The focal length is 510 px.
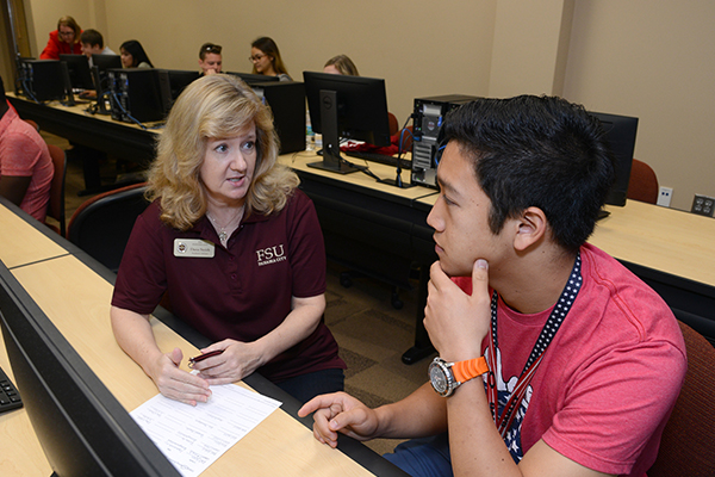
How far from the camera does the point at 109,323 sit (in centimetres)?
123

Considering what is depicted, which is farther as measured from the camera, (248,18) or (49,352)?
(248,18)

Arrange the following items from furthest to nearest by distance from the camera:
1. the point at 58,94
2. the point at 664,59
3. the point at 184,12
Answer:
the point at 184,12
the point at 58,94
the point at 664,59

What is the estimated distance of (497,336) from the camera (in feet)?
3.21

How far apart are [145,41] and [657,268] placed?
7.48 metres

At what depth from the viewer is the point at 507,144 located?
2.69ft

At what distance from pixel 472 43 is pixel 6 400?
3949 millimetres

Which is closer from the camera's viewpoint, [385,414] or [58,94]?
[385,414]

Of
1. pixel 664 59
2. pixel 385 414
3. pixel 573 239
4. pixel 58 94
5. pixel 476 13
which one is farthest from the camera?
pixel 58 94

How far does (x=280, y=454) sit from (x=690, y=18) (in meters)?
3.55

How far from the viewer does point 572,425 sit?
748 mm

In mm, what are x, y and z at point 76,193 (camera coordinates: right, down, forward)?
(-2604, -415, 4766)

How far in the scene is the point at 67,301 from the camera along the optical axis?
1.30m

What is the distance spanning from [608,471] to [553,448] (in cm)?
7

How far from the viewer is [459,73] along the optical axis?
423 centimetres

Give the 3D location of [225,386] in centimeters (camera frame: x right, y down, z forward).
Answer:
(-27, 30, 104)

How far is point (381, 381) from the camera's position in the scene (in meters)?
2.26

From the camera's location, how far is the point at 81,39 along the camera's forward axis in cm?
596

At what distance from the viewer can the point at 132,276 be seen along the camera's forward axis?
1235 millimetres

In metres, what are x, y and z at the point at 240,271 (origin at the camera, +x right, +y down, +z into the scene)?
(-0.31, 0.09, 1.34)

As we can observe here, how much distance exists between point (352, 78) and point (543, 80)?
1676 millimetres

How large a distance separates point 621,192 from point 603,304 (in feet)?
5.18

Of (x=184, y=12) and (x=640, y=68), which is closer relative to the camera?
(x=640, y=68)
